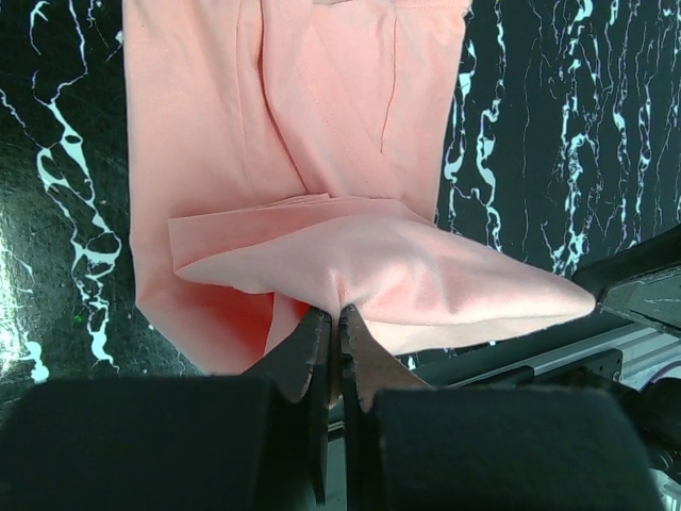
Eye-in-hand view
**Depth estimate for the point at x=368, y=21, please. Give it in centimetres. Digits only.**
29.9

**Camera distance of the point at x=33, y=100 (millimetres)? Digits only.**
223

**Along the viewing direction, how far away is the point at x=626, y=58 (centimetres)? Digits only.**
46.8

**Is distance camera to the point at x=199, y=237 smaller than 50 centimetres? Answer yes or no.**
Yes

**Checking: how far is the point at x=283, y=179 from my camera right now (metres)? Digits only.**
0.285

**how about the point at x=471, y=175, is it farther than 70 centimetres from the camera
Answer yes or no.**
No

